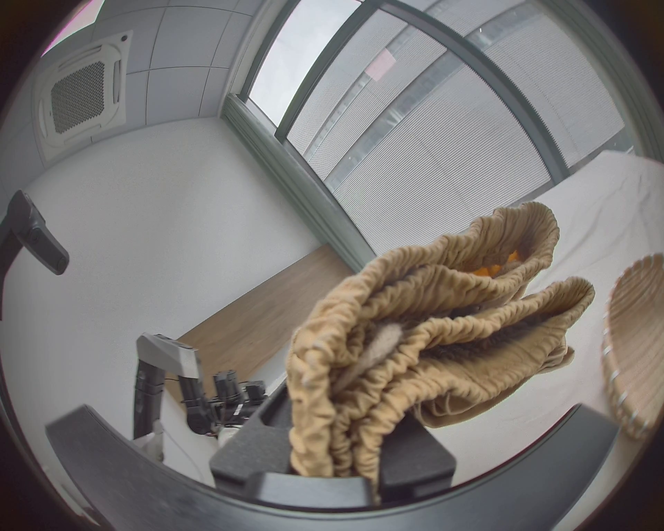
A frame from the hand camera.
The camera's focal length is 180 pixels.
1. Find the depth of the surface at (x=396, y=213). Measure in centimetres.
about 124 centimetres
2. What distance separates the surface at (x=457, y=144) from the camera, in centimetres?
about 79 centimetres
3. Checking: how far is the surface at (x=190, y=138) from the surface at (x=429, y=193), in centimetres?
about 212 centimetres
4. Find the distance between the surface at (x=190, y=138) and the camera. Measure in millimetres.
about 1198 millimetres
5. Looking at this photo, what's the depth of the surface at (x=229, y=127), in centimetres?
about 152 centimetres
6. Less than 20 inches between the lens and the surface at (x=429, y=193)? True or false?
false
